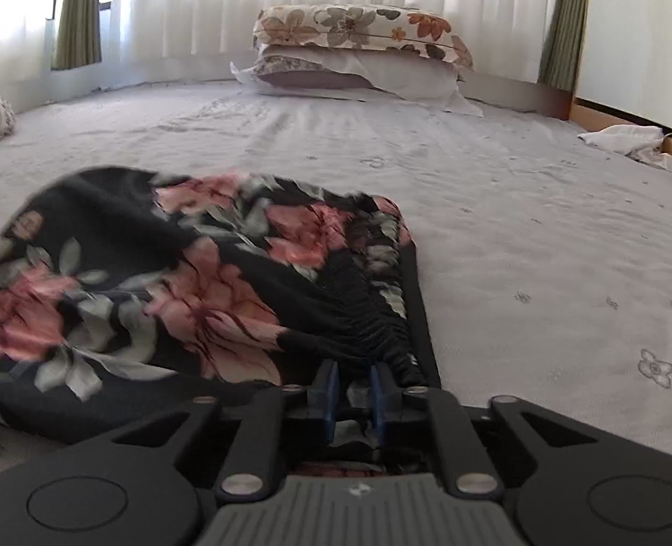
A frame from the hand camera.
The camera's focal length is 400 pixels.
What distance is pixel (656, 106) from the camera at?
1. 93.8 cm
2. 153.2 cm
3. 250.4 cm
1.
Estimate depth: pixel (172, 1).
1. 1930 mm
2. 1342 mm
2.
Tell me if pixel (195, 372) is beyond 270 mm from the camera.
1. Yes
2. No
2.
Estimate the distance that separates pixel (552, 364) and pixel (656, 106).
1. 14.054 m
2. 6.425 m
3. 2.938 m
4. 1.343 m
4.
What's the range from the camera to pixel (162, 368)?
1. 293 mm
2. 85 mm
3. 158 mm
3.
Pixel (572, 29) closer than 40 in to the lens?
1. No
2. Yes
1.
